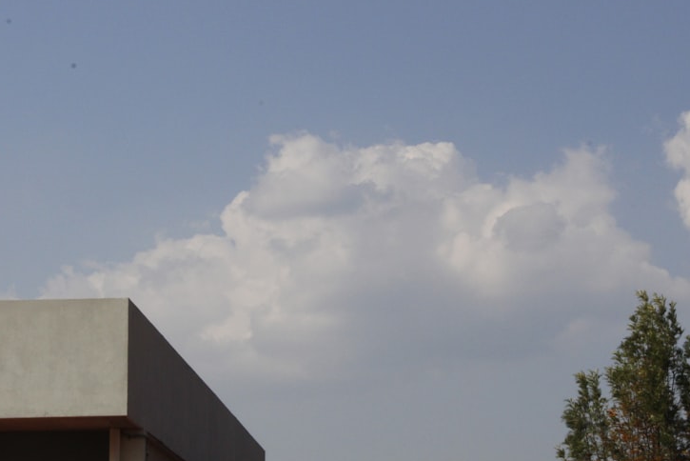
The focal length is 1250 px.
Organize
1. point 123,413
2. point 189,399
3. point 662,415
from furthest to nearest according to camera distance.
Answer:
point 662,415 > point 189,399 > point 123,413

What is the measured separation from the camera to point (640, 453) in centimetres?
3899

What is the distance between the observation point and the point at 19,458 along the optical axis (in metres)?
21.3

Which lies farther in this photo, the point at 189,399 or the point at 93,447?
the point at 189,399

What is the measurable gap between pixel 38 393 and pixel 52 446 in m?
1.82

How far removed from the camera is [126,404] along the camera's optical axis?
19.9 meters

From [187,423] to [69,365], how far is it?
20.7 ft

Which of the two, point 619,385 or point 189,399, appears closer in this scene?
point 189,399

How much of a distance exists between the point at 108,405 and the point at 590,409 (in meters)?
24.1

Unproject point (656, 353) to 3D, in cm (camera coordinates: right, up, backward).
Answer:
(992, -393, -4024)

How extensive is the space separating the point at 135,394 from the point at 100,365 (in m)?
0.89

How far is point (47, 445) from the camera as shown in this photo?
21323 millimetres

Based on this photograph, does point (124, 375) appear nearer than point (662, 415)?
Yes

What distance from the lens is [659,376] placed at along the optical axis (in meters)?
39.8

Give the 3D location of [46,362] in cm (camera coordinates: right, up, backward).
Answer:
(-483, -213, -2003)

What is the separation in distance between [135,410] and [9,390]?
6.81 feet

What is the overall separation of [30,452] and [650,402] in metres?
23.3

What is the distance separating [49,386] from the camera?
19.9 m

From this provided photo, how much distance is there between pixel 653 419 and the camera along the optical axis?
3911 centimetres

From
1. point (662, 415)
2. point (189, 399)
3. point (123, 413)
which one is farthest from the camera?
point (662, 415)

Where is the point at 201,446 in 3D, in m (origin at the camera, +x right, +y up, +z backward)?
(-3.22, -4.82, -27.88)

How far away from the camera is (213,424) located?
29.8 m

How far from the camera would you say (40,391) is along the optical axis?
19.9 m
